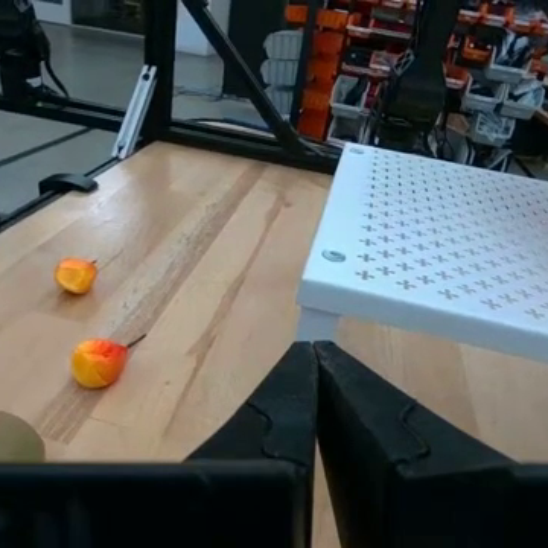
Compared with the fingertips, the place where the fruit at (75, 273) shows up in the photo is higher.
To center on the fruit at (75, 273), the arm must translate left.
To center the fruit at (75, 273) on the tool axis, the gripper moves 15.5 centimetres left and 7.4 centimetres down.
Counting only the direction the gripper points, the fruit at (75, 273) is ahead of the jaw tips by 25.9 centimetres.
